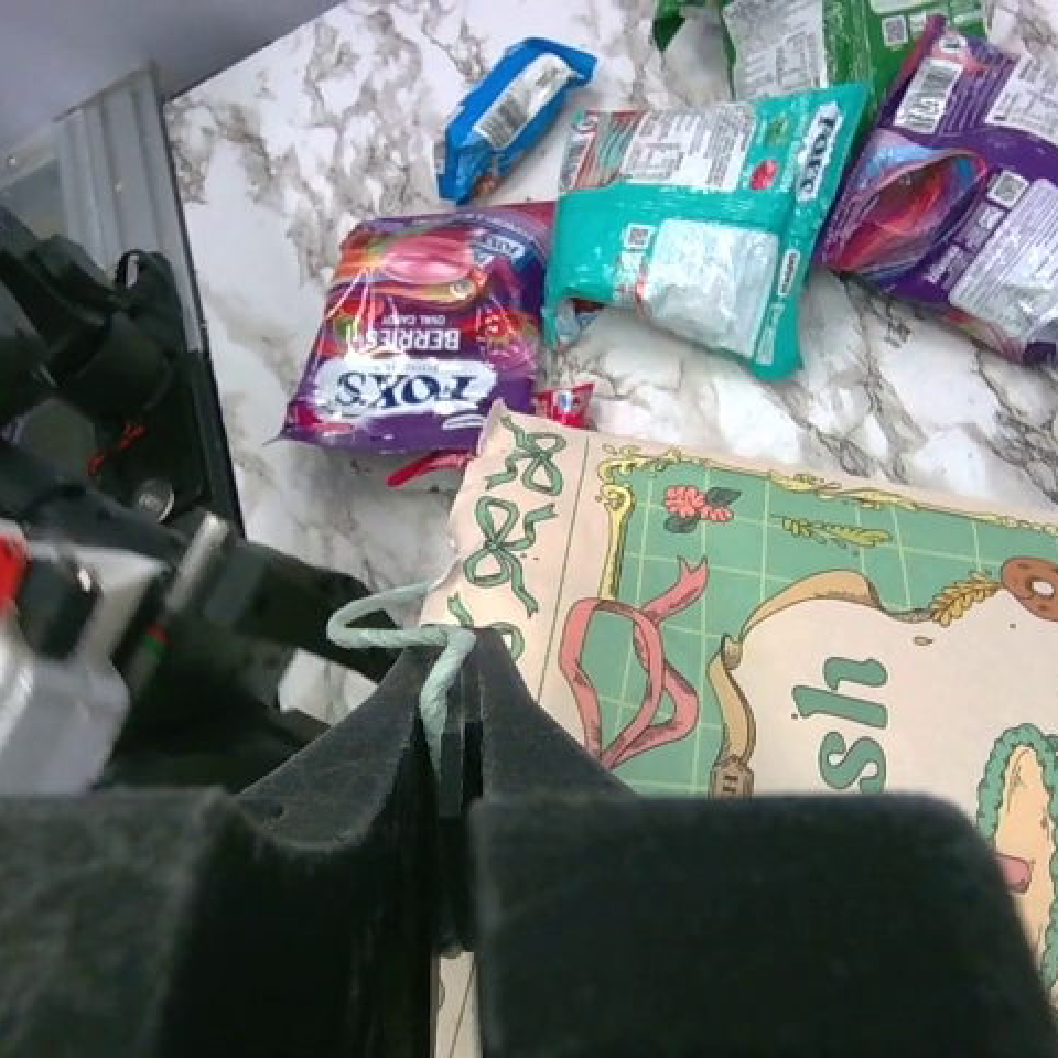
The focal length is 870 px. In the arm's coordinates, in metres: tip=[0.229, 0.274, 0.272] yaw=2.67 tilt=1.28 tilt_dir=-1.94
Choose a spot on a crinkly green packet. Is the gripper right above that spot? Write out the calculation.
Crinkly green packet: pixel (787, 45)
Spot straight below the gripper: (659, 782)
Error right in the picture ~ 0.099 m
Error up in the picture ~ 0.330 m
Picture right, in the arm's axes = (cos(yaw), sin(yaw)) = (cos(2.67), sin(2.67)) = (-0.891, 0.454)
Picture up, in the arm's axes = (-sin(yaw), cos(yaw)) = (-0.454, -0.891)
Move = error right * picture right + error up * picture up = 0.099 * (-0.891, 0.454) + 0.330 * (-0.454, -0.891) = (-0.238, -0.249) m
New position = tip + move = (0.229, 0.274) + (-0.238, -0.249) = (-0.009, 0.025) m
Distance to move = sqrt((-0.238)**2 + (-0.249)**2) = 0.344 m
Lined up (within 0.02 m)? 0.344 >= 0.02, so no
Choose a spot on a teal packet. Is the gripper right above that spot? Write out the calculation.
Teal packet: pixel (691, 214)
Spot straight below the gripper: (659, 782)
Error right in the picture ~ 0.043 m
Error up in the picture ~ 0.250 m
Picture right, in the arm's axes = (cos(yaw), sin(yaw)) = (cos(2.67), sin(2.67)) = (-0.891, 0.454)
Picture up, in the arm's axes = (-sin(yaw), cos(yaw)) = (-0.454, -0.891)
Move = error right * picture right + error up * picture up = 0.043 * (-0.891, 0.454) + 0.250 * (-0.454, -0.891) = (-0.152, -0.203) m
New position = tip + move = (0.229, 0.274) + (-0.152, -0.203) = (0.077, 0.071) m
Distance to move = sqrt((-0.152)**2 + (-0.203)**2) = 0.254 m
Lined up (within 0.02 m)? 0.254 >= 0.02, so no
